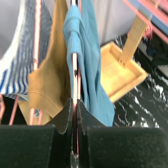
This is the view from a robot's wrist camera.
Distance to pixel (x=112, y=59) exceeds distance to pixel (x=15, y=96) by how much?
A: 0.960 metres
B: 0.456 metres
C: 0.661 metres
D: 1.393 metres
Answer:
B
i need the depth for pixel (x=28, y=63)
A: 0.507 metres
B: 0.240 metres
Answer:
B
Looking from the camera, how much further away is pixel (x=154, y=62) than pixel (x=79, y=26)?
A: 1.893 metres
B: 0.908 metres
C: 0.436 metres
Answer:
C
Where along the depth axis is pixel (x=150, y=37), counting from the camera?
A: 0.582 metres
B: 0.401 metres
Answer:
A
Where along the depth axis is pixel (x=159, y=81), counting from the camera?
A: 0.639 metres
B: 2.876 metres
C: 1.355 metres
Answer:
A
